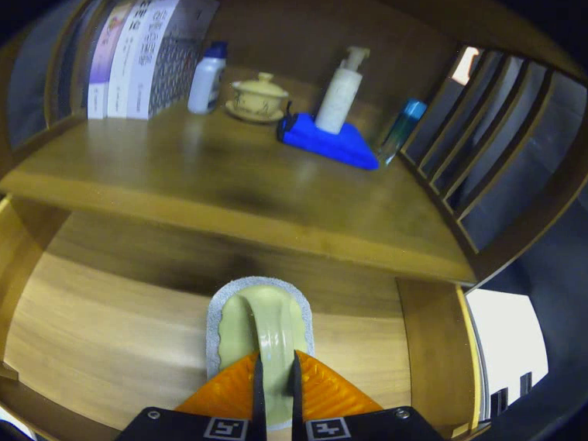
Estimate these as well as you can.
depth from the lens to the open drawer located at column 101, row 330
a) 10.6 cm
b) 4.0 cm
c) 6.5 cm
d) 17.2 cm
d)
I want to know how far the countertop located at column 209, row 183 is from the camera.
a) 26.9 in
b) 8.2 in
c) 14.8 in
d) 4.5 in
b)
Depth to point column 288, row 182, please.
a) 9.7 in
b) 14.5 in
a)
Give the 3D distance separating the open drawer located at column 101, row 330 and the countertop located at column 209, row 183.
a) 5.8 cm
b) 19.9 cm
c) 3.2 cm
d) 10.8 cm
b)
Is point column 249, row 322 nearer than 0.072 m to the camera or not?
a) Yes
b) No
b)
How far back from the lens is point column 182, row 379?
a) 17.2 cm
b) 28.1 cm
a)
